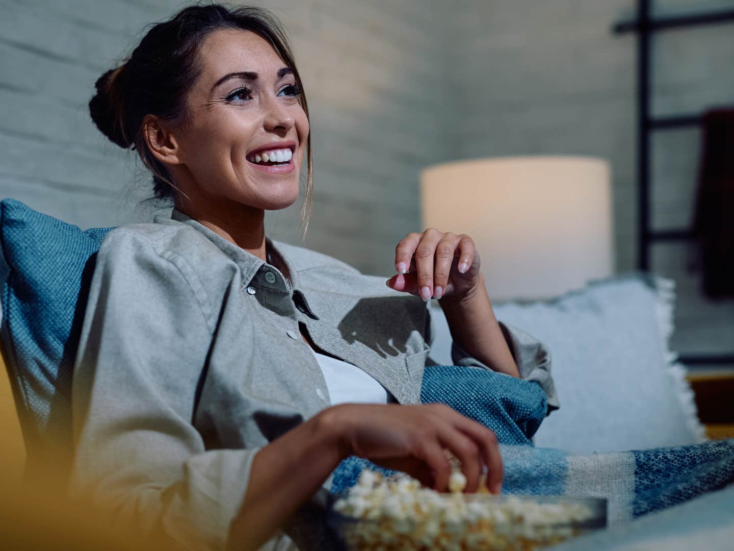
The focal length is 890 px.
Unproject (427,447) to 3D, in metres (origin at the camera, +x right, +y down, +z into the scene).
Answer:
(0.05, 0.13, 0.67)

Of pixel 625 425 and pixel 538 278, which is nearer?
pixel 625 425

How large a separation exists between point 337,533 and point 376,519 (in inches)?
2.3

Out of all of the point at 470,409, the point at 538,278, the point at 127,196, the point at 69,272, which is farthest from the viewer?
the point at 538,278

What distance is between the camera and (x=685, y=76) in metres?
3.11

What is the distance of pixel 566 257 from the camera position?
2270 mm

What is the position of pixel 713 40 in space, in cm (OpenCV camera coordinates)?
(120, -81, 308)

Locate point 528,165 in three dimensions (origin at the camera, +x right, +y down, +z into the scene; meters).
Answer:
(0.41, -0.28, 2.27)

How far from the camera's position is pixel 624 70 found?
3.21 metres

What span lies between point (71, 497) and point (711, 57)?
288cm

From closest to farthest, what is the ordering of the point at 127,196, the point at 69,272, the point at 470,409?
the point at 69,272 → the point at 470,409 → the point at 127,196

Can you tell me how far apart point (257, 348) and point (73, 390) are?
7.5 inches

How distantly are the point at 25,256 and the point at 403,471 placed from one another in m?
0.46

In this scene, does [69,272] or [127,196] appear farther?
[127,196]

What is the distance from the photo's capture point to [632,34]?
10.5 feet

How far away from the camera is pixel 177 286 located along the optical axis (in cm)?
87

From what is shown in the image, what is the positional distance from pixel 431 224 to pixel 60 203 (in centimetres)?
107

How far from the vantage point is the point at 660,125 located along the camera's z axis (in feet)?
10.2

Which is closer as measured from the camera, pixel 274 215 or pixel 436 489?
pixel 436 489

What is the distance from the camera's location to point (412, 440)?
2.22ft

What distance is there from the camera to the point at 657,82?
3.15 m

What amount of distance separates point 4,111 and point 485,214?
120cm

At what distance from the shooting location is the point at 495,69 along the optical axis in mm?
3420
